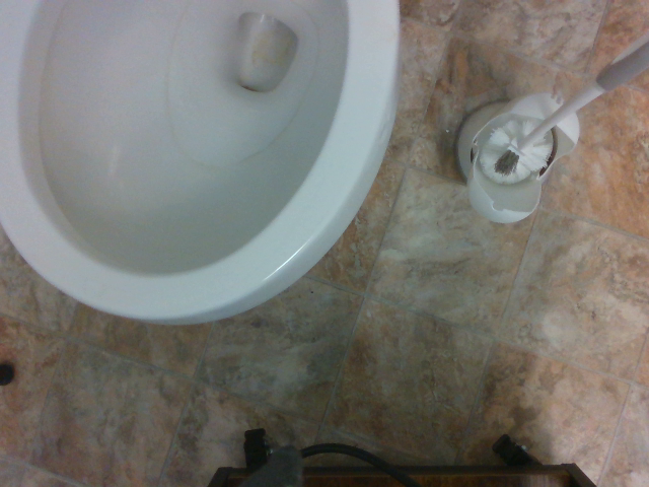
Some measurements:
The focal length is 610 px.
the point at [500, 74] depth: 88.2 cm
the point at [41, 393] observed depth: 91.2 cm
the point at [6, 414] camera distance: 91.4 cm
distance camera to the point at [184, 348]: 89.9 cm
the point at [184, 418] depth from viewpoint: 89.9 cm
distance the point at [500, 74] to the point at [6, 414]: 87.3 cm
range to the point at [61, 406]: 91.0 cm
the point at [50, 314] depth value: 91.0 cm
